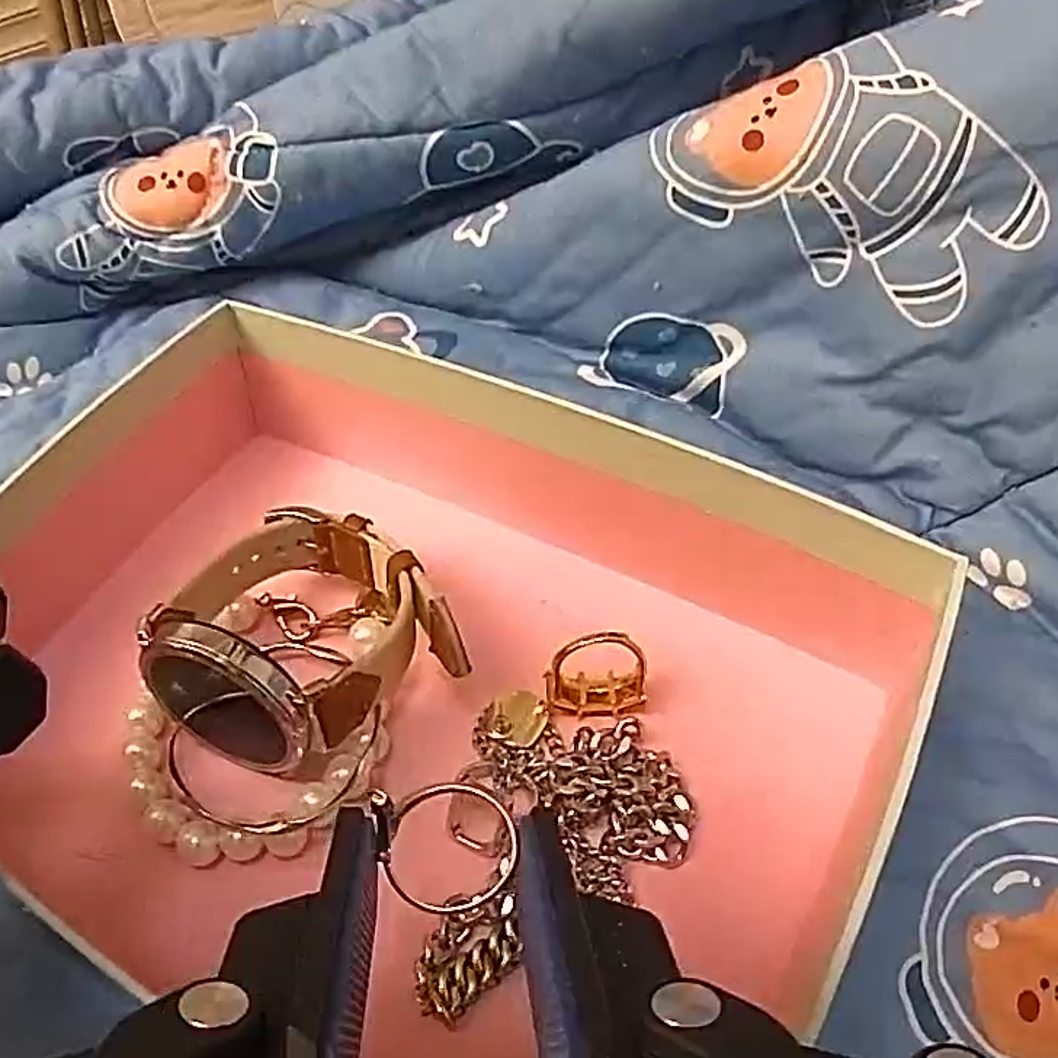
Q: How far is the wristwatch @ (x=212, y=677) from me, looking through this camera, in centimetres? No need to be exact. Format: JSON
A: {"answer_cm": 18}
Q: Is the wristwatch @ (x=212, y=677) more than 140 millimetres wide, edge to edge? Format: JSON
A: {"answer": false}
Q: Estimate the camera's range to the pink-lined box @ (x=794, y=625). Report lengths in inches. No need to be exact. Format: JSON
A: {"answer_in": 8}
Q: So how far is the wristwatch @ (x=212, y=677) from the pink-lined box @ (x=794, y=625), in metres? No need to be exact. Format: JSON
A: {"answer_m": 0.13}
